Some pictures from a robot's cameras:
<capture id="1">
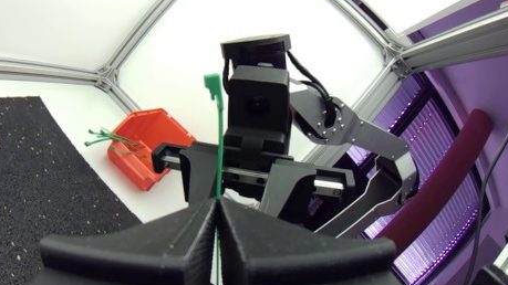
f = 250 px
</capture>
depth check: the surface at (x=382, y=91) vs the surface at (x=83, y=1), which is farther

The surface at (x=382, y=91)

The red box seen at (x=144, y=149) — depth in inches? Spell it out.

Twenty-six inches

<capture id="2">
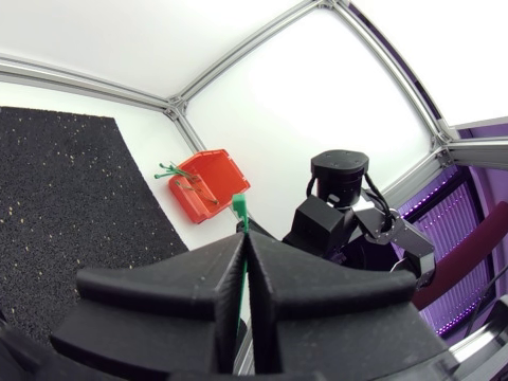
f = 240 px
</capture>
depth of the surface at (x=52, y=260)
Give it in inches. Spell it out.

Eight inches

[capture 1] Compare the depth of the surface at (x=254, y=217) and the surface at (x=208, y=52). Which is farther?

The surface at (x=208, y=52)

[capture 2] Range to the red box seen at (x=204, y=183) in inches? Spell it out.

Thirty inches

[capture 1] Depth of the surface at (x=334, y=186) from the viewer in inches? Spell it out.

Seven inches

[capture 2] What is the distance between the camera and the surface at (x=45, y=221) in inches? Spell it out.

Nine inches

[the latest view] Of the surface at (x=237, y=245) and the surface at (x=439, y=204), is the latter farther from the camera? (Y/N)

Y

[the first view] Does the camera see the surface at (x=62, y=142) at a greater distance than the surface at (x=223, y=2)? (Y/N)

N

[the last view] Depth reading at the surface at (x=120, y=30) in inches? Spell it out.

Fifteen inches

